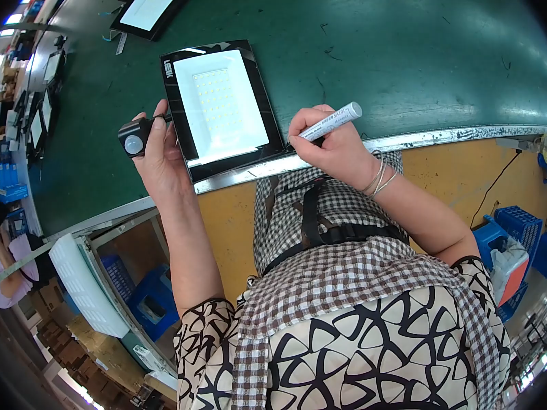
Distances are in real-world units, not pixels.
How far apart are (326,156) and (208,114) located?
15.7 cm

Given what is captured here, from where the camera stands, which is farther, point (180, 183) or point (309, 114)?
point (180, 183)

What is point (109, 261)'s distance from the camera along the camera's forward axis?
1.474m

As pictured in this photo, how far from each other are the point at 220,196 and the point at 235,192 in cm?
10.5

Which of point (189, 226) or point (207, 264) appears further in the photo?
point (207, 264)

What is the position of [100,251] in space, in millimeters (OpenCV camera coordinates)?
(-1639, 442, 1447)

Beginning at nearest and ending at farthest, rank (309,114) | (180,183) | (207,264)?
1. (309,114)
2. (180,183)
3. (207,264)

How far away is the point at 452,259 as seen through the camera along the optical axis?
20.4 centimetres

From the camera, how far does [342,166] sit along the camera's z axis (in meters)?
0.222

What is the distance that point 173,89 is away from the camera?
0.210 m

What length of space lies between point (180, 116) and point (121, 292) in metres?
2.098

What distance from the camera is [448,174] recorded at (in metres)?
0.924

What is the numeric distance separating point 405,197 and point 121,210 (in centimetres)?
53.7

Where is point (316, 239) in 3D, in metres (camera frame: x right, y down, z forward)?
(0.058, 0.046, 0.275)

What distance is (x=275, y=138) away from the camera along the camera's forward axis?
0.909ft

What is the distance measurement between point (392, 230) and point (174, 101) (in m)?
0.353

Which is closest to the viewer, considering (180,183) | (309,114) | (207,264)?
(309,114)

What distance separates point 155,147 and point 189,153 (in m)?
0.045

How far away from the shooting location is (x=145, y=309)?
41.78 inches

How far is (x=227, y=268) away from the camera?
1.340m

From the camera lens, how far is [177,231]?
0.245 metres

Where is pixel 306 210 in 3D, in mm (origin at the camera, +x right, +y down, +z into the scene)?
(49, 9, 314)
